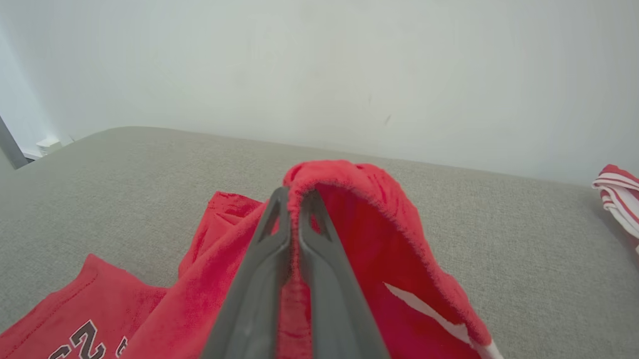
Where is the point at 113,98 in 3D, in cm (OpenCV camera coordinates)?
(-55.5, -21.9, 79.7)

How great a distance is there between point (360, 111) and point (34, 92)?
1.065 meters

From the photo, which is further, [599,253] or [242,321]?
[599,253]

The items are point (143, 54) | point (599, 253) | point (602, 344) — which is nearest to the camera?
point (602, 344)

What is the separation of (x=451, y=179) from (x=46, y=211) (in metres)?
0.496

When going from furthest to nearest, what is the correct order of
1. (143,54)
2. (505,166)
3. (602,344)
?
(143,54)
(505,166)
(602,344)

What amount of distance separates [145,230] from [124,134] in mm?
365

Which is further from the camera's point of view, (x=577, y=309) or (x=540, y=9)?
(x=540, y=9)

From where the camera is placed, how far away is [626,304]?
0.709ft

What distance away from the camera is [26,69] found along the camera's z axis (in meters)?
0.885

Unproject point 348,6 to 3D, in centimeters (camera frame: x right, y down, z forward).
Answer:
(4.5, -27.7, 49.7)

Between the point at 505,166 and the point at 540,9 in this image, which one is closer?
the point at 540,9

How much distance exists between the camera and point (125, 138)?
0.556 m

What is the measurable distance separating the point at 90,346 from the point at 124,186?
0.752 feet

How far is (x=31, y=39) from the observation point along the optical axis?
0.815 m

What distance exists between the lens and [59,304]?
0.734 ft

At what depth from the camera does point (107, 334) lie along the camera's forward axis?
0.209 meters

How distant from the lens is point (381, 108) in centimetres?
55.4

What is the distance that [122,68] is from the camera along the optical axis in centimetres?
73.6

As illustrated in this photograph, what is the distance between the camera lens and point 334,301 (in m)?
0.064

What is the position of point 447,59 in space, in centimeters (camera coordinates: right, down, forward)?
(19.6, -18.5, 48.2)

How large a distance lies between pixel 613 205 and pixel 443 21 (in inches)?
12.75

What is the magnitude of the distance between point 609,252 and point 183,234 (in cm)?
38.6
